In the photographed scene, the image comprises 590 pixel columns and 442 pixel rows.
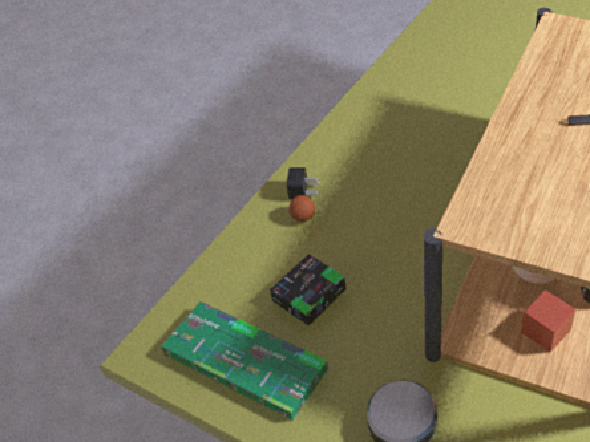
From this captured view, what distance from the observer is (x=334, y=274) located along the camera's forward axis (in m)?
1.119

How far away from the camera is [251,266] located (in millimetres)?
1186

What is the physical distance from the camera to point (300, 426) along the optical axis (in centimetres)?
100.5

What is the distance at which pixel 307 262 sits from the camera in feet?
3.738

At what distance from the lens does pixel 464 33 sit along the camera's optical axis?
150.5cm

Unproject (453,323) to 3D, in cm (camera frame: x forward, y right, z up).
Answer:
(106.0, 21.0, -13.6)

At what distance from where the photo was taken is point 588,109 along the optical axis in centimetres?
97.6

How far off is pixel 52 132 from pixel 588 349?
6.989ft

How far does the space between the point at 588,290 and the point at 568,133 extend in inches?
8.71

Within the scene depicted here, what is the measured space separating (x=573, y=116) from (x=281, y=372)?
0.487 meters

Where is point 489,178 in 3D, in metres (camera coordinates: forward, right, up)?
(0.917, 0.225, 0.049)

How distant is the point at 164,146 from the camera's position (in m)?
2.621

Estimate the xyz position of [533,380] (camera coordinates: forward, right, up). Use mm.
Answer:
(988, 297, -200)

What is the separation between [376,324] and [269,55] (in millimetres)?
1954

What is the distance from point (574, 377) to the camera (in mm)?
982

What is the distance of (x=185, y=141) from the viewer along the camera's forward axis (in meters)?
2.626
